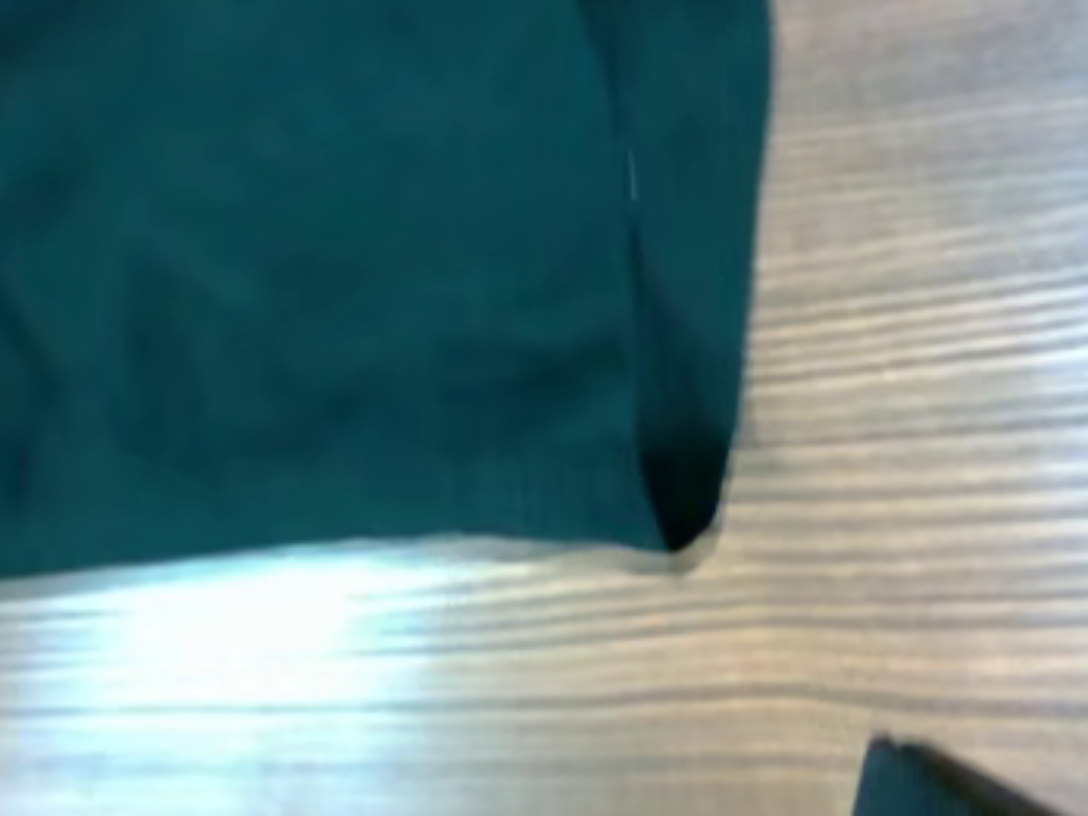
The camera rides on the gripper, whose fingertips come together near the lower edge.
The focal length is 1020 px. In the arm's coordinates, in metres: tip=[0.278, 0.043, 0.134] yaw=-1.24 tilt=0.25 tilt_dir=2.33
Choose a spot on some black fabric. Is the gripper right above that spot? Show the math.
Black fabric: pixel (60, 207)
Going straight down, the gripper lands at: (567, 231)
Error right in the image ≈ -0.126 m
Error up in the image ≈ -0.006 m, ignoring height (the point only appears above the landing spot because of the viewpoint)
Image right, in the arm's axes = (cos(yaw), sin(yaw)) = (cos(-1.24), sin(-1.24)) = (0.325, -0.946)
Image up, in the arm's axes = (-sin(yaw), cos(yaw)) = (0.946, 0.325)
Move = error right × image right + error up × image up = -0.126 × (0.325, -0.946) + (-0.006) × (0.946, 0.325) = (-0.047, 0.117) m
Goal = tip + move = (0.278, 0.043) + (-0.047, 0.117) = (0.231, 0.160) m
Length of the move = √((-0.047)² + 0.117²) = 0.126 m
Lined up (within 0.02 m)? 0.126 ≥ 0.02, so no
